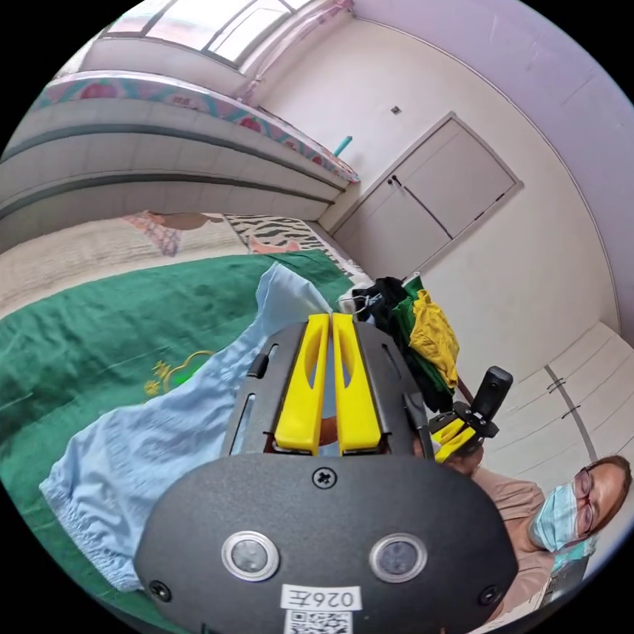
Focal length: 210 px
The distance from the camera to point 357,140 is 270 cm.
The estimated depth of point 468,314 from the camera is 294 cm.
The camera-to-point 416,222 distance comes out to 285 cm.
